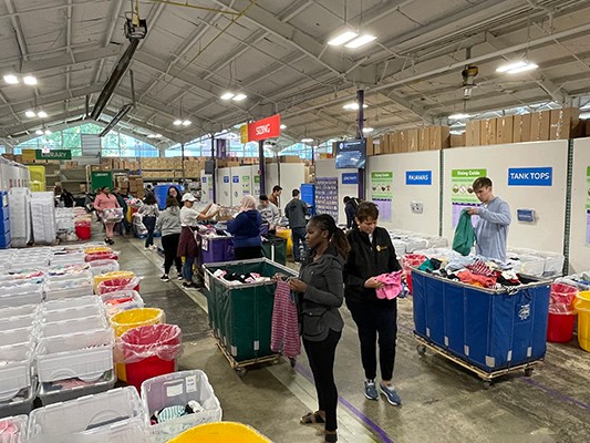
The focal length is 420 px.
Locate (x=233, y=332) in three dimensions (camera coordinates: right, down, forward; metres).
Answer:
(-0.58, 1.05, 3.94)

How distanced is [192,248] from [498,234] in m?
4.72

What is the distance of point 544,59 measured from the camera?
10.6 metres

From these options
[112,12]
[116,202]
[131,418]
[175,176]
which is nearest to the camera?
[131,418]

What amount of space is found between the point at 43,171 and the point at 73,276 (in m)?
17.5

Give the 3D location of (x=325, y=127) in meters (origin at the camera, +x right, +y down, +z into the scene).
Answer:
(1.65, -4.97, 22.13)

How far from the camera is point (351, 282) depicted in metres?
3.14

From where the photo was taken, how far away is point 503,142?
6369 millimetres

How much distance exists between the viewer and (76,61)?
467 inches

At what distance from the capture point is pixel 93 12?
32.3 feet

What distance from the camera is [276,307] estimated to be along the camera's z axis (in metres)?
3.47

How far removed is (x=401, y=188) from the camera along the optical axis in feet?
27.0

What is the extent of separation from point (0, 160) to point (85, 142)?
1578cm

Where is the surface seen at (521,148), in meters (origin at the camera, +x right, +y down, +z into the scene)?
(3.30, -1.05, 6.02)

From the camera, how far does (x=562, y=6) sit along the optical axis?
255 inches

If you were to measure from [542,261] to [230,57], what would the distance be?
9.64 meters

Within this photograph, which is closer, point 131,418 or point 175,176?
point 131,418

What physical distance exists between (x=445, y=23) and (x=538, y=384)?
21.4ft

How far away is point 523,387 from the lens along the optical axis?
11.9 ft

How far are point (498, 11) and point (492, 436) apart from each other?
6.72 metres

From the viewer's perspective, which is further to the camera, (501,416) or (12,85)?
(12,85)

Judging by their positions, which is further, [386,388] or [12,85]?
[12,85]

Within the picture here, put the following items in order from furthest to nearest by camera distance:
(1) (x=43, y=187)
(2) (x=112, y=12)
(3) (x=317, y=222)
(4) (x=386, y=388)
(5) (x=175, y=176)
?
(5) (x=175, y=176)
(1) (x=43, y=187)
(2) (x=112, y=12)
(4) (x=386, y=388)
(3) (x=317, y=222)
